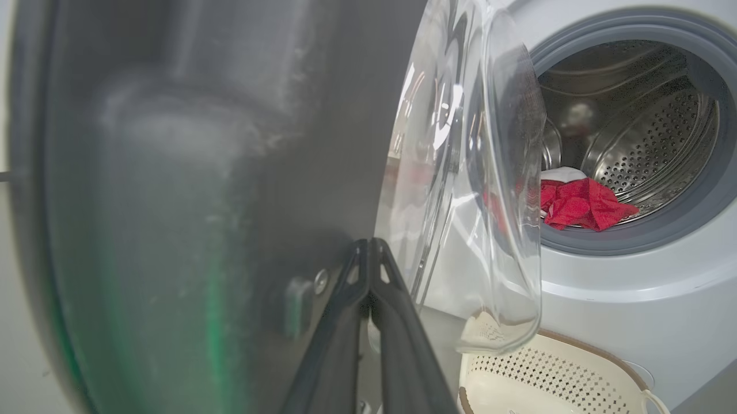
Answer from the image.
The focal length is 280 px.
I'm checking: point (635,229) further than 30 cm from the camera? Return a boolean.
true
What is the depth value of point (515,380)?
54.2 cm
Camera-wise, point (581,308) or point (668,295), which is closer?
point (668,295)
